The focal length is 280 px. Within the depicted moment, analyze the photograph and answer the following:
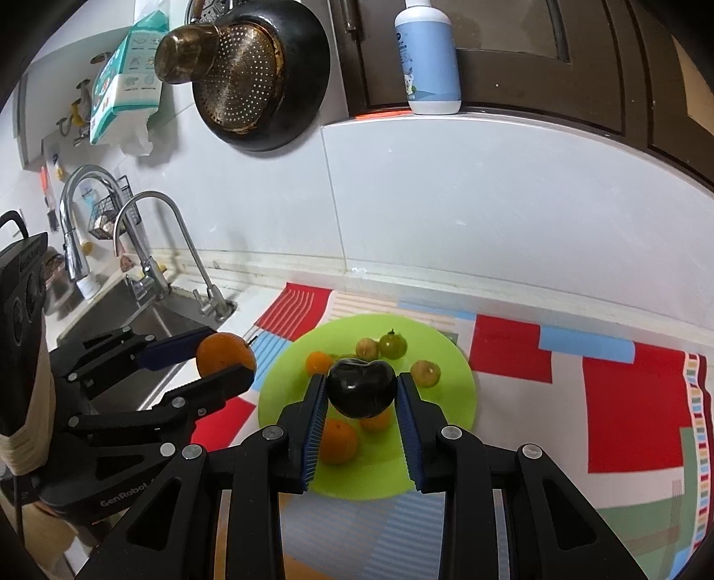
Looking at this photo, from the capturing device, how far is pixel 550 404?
8.78 inches

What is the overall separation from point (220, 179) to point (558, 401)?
55.7cm

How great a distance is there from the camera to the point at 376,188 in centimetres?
29.4

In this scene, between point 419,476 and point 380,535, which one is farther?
point 380,535

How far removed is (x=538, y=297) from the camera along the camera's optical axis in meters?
0.282

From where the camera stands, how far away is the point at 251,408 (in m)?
0.275

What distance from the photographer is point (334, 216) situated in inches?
13.47

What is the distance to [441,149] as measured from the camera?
0.770 feet

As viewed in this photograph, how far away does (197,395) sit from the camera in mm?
112

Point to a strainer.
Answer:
(263,76)

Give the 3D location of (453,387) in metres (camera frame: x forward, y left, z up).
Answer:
(0.250, -0.090, -0.078)

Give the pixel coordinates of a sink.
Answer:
(121, 308)

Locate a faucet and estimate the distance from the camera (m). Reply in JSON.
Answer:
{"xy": [193, 249], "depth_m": 0.365}

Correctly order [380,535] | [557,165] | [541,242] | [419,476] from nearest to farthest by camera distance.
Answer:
[419,476], [380,535], [557,165], [541,242]

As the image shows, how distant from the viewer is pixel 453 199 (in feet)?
0.869

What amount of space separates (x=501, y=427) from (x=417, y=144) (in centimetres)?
29.2

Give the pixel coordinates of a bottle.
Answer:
(431,58)

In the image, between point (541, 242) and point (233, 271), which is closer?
point (541, 242)

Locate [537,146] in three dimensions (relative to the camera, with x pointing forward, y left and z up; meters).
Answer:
(0.188, -0.167, 0.152)

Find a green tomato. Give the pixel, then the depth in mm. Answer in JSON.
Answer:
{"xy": [393, 345], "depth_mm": 293}

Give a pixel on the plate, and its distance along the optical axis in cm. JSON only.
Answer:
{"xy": [455, 388], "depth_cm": 24.7}

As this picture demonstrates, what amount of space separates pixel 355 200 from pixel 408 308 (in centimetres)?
15.0

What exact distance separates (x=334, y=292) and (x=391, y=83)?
0.979 feet
